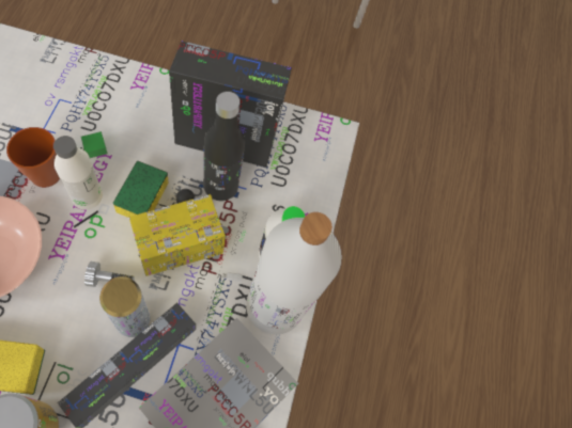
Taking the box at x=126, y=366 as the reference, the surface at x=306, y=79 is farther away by 4.9 feet.
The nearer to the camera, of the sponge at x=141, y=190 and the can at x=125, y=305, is the can.
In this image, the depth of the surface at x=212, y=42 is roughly 7.2 feet.
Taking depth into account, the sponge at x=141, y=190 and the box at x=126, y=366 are 0.9 feet apart.
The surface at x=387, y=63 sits 7.5 feet from the camera.
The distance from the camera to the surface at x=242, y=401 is 2.3 feet.
